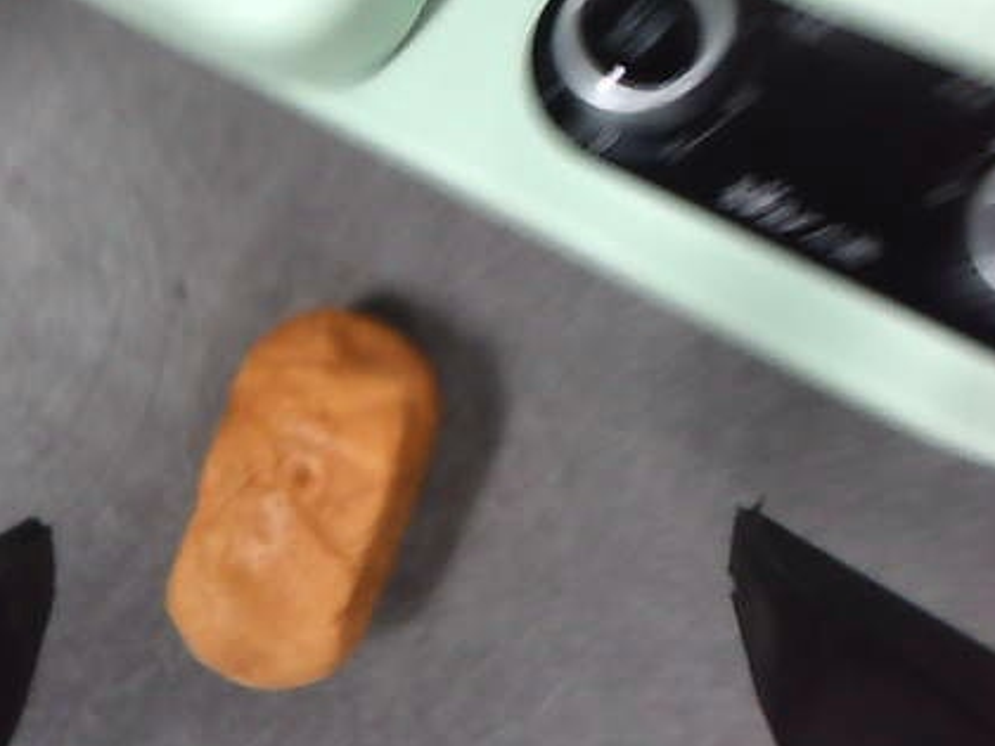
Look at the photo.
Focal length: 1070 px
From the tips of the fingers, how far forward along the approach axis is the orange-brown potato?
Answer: roughly 113 millimeters
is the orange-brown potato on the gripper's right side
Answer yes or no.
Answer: no
